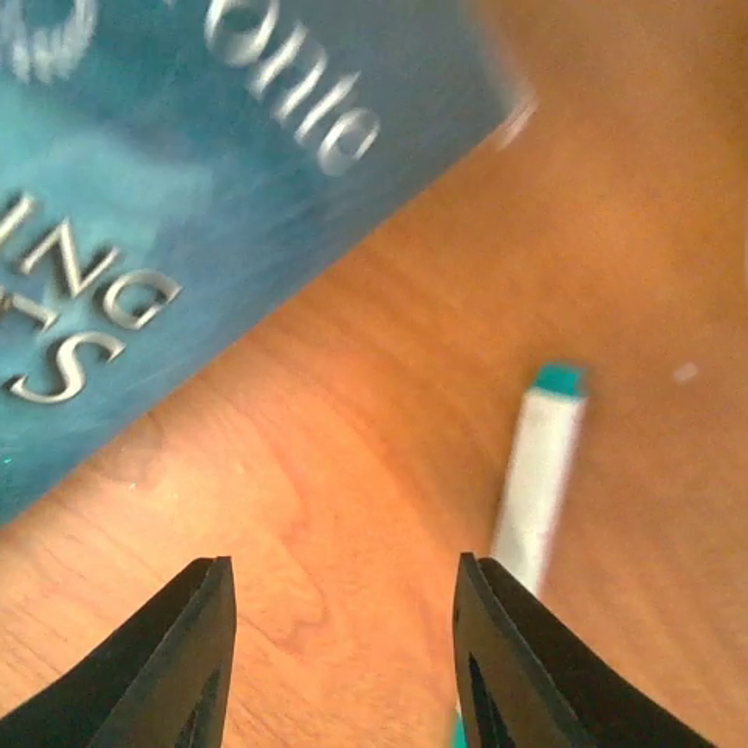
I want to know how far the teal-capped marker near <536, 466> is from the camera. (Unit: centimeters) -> 14.6
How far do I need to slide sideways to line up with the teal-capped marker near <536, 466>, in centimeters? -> right: 4.6
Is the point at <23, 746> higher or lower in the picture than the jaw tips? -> lower
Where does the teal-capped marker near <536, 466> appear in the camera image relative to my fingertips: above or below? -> above
